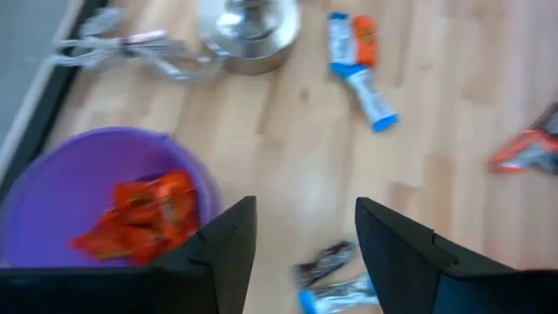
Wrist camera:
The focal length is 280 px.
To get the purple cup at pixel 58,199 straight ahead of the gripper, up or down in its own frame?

Down.

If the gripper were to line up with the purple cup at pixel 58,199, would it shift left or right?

Left.

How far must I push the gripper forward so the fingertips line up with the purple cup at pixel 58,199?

11.2 centimetres.

